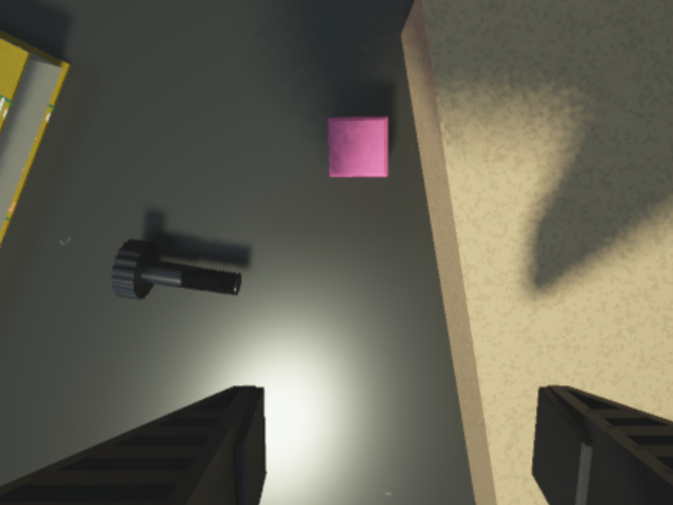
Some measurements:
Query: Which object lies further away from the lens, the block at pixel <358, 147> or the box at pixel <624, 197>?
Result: block
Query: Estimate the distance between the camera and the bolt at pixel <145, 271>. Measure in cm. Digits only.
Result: 14.9
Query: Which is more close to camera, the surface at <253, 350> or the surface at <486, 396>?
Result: surface at <486, 396>
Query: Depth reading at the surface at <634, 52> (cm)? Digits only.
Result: 9.8
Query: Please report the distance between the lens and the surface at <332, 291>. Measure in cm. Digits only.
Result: 16.2
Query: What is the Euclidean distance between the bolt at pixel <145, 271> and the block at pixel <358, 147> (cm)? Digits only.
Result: 7.8
